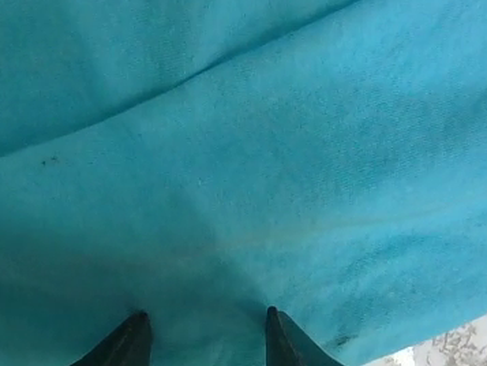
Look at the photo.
fingers to the teal cloth seen at (367, 130) forward along the tool axis: 1.1 inches
L/R of the teal cloth seen at (367, 130) w.r.t. gripper: Right
